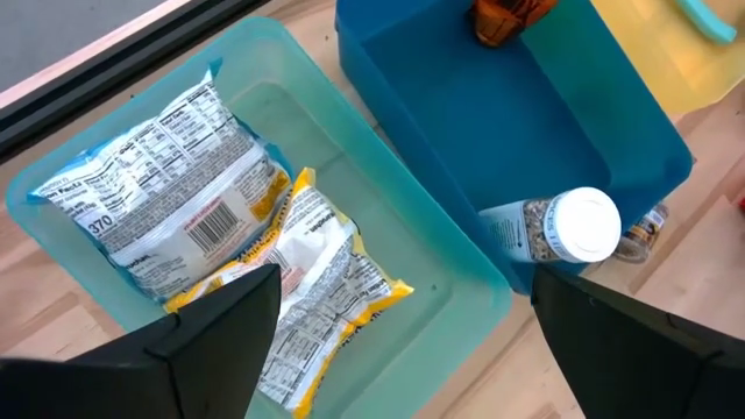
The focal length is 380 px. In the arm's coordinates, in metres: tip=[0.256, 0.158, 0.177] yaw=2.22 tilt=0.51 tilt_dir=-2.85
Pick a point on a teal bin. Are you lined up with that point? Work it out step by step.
Teal bin: at (391, 367)
Going straight down, the gripper lands at: (351, 270)
Error right in the picture ≈ 0.039 m
Error up in the picture ≈ -0.076 m
Picture right, in the arm's axes = (cos(yaw), sin(yaw)) = (cos(2.22), sin(2.22)) = (-0.605, 0.797)
Picture up, in the arm's axes = (-sin(yaw), cos(yaw)) = (-0.797, -0.605)
Move = error right × picture right + error up × picture up = 0.039 × (-0.605, 0.797) + (-0.076) × (-0.797, -0.605) = (0.037, 0.077) m
Goal = tip + move = (0.256, 0.158) + (0.037, 0.077) = (0.293, 0.235) m
Distance to move = √(0.037² + 0.077²) = 0.085 m
Lined up (within 0.02 m)? 0.085 ≥ 0.02, so no
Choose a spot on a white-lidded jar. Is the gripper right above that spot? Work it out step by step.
White-lidded jar: at (562, 227)
Going straight down, the gripper lands at: (351, 270)
Error right in the picture ≈ 0.115 m
Error up in the picture ≈ 0.024 m
Picture right, in the arm's axes = (cos(yaw), sin(yaw)) = (cos(2.22), sin(2.22)) = (-0.605, 0.797)
Picture up, in the arm's axes = (-sin(yaw), cos(yaw)) = (-0.797, -0.605)
Move = error right × picture right + error up × picture up = 0.115 × (-0.605, 0.797) + 0.024 × (-0.797, -0.605) = (-0.089, 0.077) m
Goal = tip + move = (0.256, 0.158) + (-0.089, 0.077) = (0.167, 0.235) m
Distance to move = √((-0.089)² + 0.077²) = 0.118 m
Lined up (within 0.02 m)? 0.118 ≥ 0.02, so no
